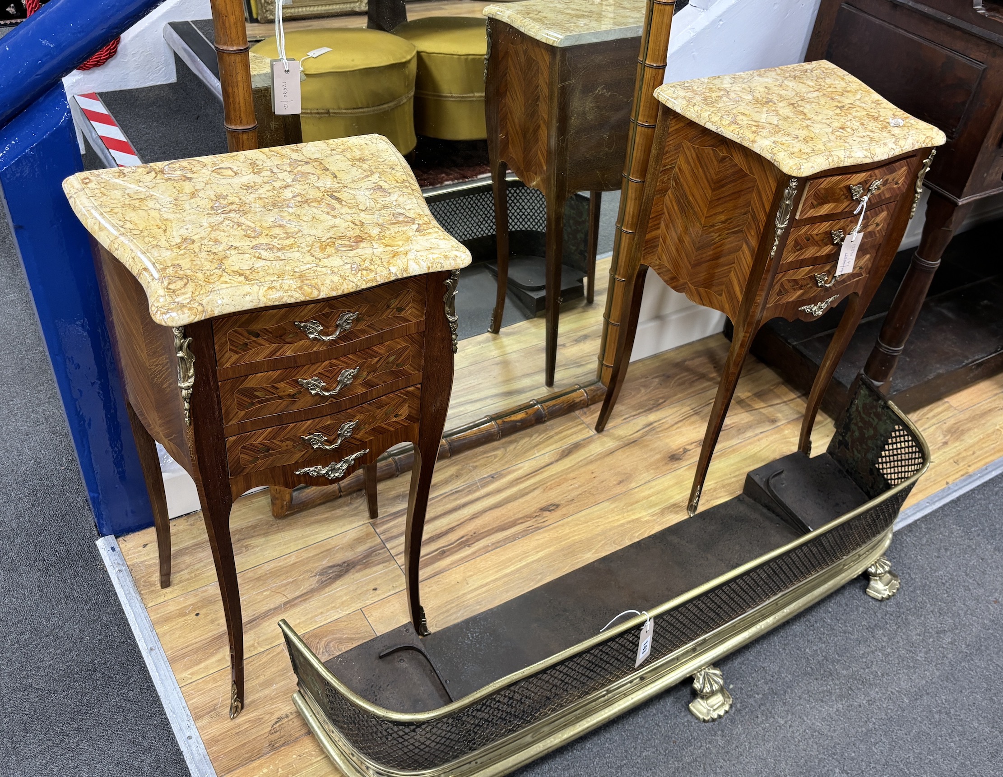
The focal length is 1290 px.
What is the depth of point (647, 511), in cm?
256.3
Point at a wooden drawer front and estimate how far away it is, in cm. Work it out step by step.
Location: (327, 315)
Edges: (217, 349), (423, 301)
Apparent size = sqrt((423 - 217)^2 + (349 - 301)^2) = 212 px
True size: about 28.7 cm
Distance from the camera = focal length * true size / apparent size = 1290 * 28.7 / 212 = 174.6 cm
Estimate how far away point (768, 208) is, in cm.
215.3
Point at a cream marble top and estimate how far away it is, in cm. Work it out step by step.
Location: (265, 226)
Edges: (87, 228), (466, 250)
Apparent size = sqrt((466 - 87)^2 + (250 - 228)^2) = 380 px
True size: about 52.0 cm
Distance from the camera = focal length * true size / apparent size = 1290 * 52.0 / 380 = 176.5 cm
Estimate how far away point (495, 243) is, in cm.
252.7
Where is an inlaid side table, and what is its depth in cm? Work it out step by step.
Location: (276, 324)
Edges: (240, 155), (420, 629)
Apparent size = sqrt((420 - 240)^2 + (629 - 155)^2) = 507 px
True size: about 70.4 cm
Distance from the camera = focal length * true size / apparent size = 1290 * 70.4 / 507 = 179.1 cm
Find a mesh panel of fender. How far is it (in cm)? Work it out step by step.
Location: (610, 652)
Edges: (369, 757), (921, 461)
Apparent size = sqrt((921 - 369)^2 + (757 - 461)^2) = 626 px
True size: about 95.8 cm
Distance from the camera = focal length * true size / apparent size = 1290 * 95.8 / 626 = 197.4 cm
